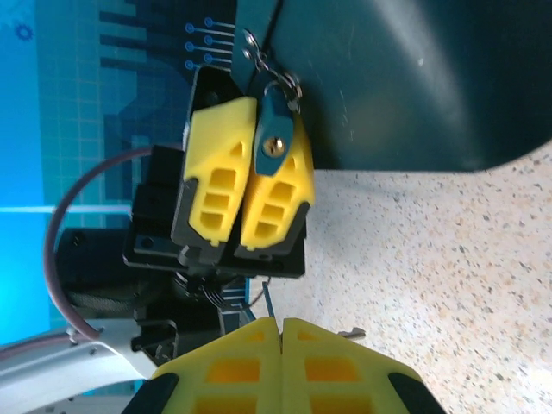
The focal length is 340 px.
Which lies at a shorter distance from the camera: the tin at x=405, y=78 or the spot at x=103, y=266? -> the tin at x=405, y=78
In this picture, how far from the camera is the padlock at x=272, y=129? -> approximately 11.7 cm
What is the depth value of the table at x=431, y=259? -> approximately 23.8 cm
How far from the padlock at x=272, y=129 is the tin at x=405, y=78? -> approximately 5.2 cm
Camera distance of the spot at x=25, y=255? -> approximately 65.7 cm
